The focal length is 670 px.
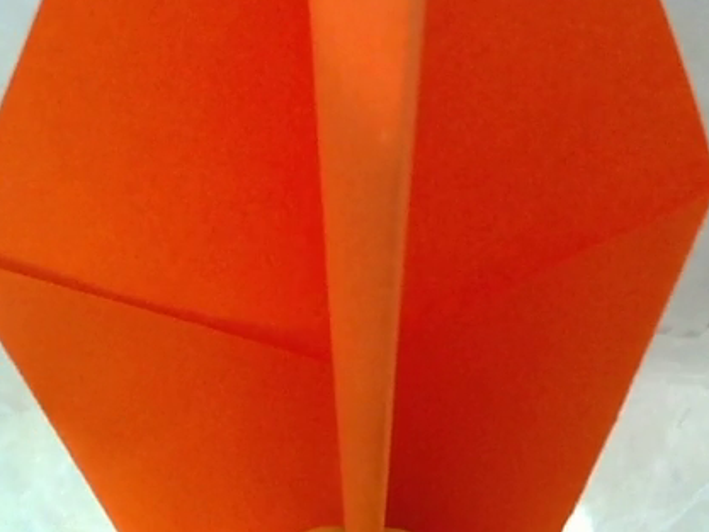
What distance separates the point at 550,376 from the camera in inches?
3.59

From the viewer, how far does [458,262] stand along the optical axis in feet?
0.286

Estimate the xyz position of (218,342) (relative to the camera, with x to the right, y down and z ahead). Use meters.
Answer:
(-0.018, 0.010, 0.088)

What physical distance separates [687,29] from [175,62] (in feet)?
0.279

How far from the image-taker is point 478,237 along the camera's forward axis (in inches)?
3.44

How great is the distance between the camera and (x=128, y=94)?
8.4 centimetres

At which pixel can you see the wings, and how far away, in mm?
(153, 274), 87 mm

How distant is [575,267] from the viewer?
0.090 m

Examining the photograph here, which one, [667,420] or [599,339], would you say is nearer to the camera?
[599,339]

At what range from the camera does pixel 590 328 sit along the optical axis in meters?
0.092

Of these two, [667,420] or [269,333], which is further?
[667,420]

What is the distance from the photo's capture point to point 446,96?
0.278 ft

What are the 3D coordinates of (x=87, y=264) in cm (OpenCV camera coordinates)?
(-3.5, 0.0, 8.8)

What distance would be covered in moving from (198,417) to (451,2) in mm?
63

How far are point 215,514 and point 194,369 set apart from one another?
0.022m

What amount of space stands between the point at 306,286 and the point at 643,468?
0.083 m

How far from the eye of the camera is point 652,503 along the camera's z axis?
0.421 ft
